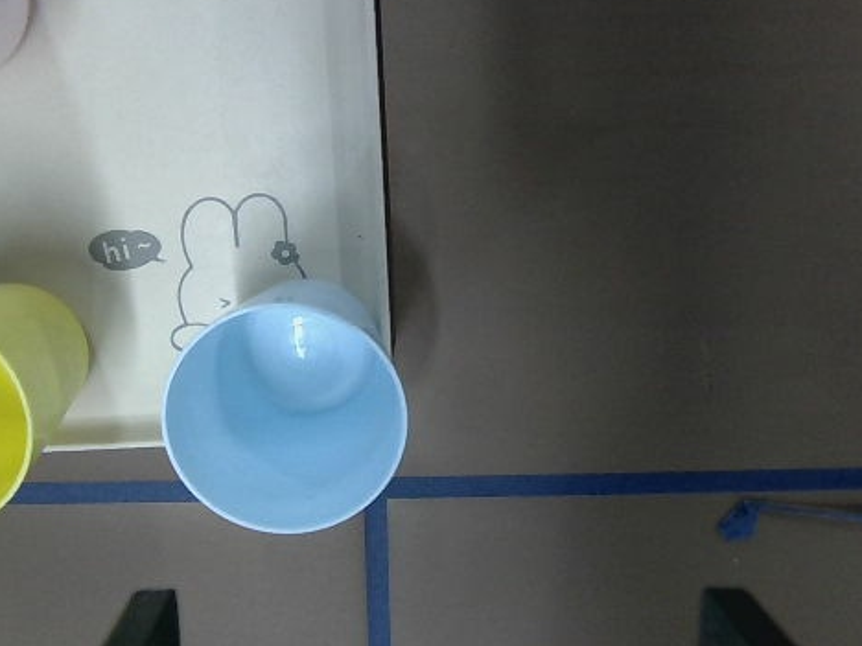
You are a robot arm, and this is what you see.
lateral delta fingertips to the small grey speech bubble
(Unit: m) Left by 0.116 meters.
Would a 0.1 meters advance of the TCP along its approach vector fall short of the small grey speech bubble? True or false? True.
